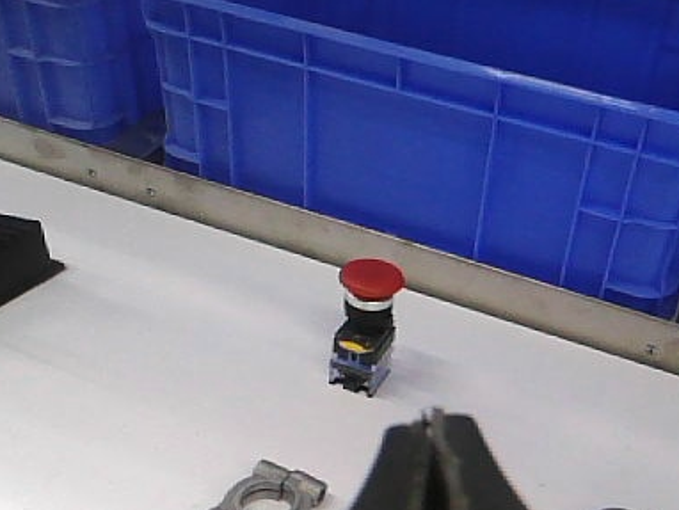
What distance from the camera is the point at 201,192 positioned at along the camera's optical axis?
0.703m

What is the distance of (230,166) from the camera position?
0.689 meters

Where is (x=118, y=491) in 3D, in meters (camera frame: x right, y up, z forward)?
(-0.111, -0.119, 0.457)

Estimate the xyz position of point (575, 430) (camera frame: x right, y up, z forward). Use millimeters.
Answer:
(142, -107, 522)

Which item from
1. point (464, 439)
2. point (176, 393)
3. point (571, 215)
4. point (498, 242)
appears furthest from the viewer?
point (498, 242)

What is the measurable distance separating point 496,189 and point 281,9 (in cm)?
33.4

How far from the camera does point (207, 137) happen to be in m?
0.685

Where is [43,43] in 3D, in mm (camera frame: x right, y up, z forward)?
(-228, 164, 706)

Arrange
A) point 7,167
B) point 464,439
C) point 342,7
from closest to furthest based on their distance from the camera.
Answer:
point 464,439 → point 7,167 → point 342,7

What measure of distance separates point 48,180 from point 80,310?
204 millimetres

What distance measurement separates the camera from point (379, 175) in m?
0.630

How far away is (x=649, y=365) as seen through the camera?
1.945ft

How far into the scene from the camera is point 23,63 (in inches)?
28.63

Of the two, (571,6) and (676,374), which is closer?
(676,374)

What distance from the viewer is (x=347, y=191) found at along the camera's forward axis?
2.139ft

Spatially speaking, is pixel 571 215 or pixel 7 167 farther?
pixel 7 167

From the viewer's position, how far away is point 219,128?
674 millimetres

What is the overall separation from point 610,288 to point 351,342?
194mm

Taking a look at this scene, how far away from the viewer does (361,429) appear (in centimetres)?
50.9

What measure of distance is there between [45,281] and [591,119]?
37.9cm

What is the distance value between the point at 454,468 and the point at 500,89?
0.475 m

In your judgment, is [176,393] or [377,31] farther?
[377,31]

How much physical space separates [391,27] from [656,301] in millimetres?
435
